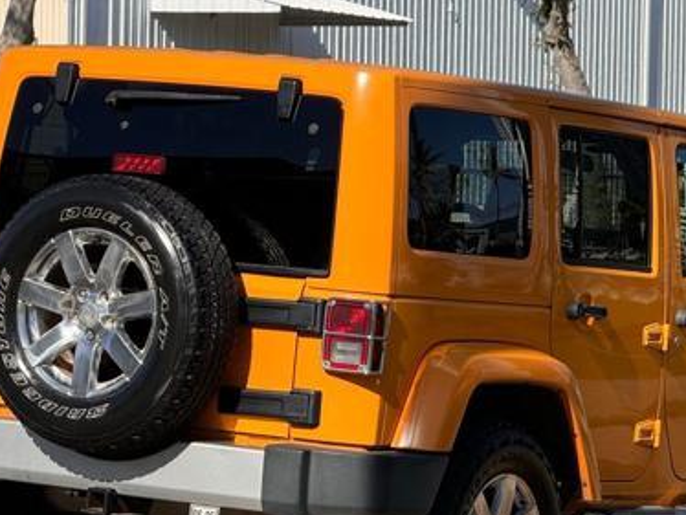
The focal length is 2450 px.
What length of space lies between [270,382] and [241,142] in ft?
2.98

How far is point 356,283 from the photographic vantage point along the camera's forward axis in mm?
8607

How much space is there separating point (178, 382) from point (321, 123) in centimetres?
109

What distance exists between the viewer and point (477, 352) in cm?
894

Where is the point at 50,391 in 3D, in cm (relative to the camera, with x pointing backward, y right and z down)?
(-884, -105, 48)

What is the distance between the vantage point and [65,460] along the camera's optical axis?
897 centimetres

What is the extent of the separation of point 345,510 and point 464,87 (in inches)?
68.8

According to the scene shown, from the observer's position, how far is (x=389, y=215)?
866cm

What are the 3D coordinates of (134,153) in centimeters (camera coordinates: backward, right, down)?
(-916, -77, -39)

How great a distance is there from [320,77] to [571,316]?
1428 mm

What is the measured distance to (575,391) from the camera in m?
9.38

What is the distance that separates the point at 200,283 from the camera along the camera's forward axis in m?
8.55

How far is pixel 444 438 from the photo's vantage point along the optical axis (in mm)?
8705

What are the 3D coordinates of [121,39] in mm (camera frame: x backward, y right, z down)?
(-37951, -3391, -3351)

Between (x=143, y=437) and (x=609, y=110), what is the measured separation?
2.50 meters

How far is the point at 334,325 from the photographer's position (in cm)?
857

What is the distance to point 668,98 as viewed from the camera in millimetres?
48225

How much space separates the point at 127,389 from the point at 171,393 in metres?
0.18
